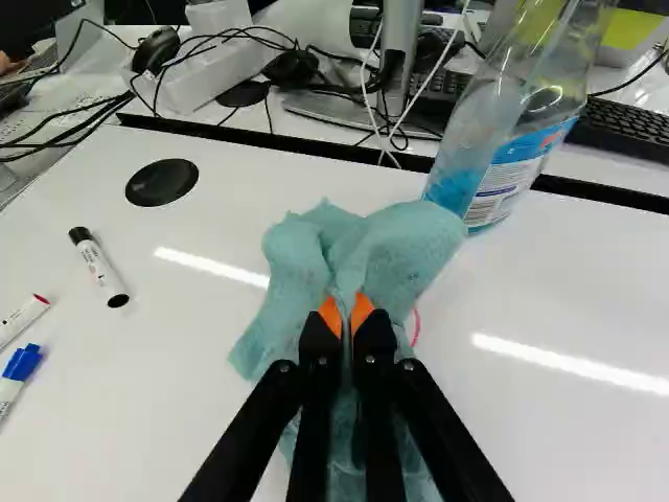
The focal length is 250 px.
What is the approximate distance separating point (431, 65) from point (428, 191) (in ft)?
0.934

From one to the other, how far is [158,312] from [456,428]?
0.243m

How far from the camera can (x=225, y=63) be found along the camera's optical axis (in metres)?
0.383

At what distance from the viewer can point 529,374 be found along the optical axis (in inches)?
7.52

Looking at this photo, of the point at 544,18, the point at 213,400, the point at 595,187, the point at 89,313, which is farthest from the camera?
the point at 595,187

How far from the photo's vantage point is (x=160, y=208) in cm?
28.7

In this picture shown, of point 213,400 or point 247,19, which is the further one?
point 247,19

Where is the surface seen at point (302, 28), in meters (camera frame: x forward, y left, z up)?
(0.399, 0.066, 0.376)

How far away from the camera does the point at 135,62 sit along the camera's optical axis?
15.17 inches

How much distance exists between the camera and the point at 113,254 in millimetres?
254

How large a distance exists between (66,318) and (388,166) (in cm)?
37.9

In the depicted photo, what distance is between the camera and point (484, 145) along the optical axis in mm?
178

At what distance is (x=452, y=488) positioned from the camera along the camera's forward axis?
0.282ft

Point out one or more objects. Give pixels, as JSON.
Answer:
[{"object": "green towel", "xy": [404, 252]}]

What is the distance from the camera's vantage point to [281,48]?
40.5cm

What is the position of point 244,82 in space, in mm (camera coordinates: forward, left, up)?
(419, 168, 303)

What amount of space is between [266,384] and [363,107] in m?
0.383
